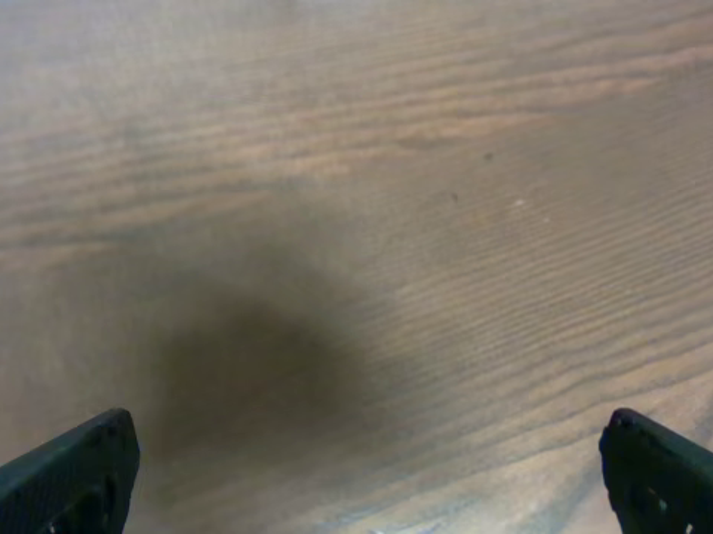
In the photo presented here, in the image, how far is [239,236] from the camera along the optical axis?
0.258 meters

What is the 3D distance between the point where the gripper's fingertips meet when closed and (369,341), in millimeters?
143

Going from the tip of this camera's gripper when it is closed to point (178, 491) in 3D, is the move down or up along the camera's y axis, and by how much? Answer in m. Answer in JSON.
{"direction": "down", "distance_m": 0.061}

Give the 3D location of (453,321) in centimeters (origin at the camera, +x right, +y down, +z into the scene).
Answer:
(5.0, 2.8, 24.5)

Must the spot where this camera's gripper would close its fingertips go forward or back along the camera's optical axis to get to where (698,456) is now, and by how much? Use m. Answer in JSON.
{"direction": "back", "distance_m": 0.025}

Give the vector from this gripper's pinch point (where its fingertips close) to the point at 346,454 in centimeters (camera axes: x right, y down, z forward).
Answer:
(-0.5, 5.0, 11.9)

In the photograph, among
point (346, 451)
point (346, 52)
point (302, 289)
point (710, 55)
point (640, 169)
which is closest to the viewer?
point (346, 451)

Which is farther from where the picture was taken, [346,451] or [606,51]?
[606,51]

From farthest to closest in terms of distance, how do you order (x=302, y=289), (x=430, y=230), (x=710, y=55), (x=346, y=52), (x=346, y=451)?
(x=710, y=55) > (x=346, y=52) > (x=430, y=230) > (x=302, y=289) > (x=346, y=451)

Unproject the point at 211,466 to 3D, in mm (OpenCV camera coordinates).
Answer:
(-62, 86, 208)

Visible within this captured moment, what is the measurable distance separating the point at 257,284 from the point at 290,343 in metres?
0.036

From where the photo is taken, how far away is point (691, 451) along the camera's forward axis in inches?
2.84

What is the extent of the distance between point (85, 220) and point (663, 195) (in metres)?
0.333

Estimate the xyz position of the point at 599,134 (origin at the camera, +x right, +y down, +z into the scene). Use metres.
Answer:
(0.158, -0.086, 0.308)

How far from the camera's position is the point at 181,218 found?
10.23 inches

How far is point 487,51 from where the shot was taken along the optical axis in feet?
1.096

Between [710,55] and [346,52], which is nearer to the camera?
[346,52]

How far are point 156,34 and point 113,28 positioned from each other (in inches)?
1.12

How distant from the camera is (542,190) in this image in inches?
11.23

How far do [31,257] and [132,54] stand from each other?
5.82 inches

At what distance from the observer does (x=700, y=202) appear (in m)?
0.290

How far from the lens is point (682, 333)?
0.821 feet

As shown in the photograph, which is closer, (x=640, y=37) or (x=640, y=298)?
(x=640, y=298)

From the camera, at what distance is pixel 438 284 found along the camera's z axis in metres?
0.254

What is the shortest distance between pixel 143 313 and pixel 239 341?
1.95 inches

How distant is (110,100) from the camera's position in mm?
292

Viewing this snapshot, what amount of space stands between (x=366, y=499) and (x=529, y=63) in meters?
0.297
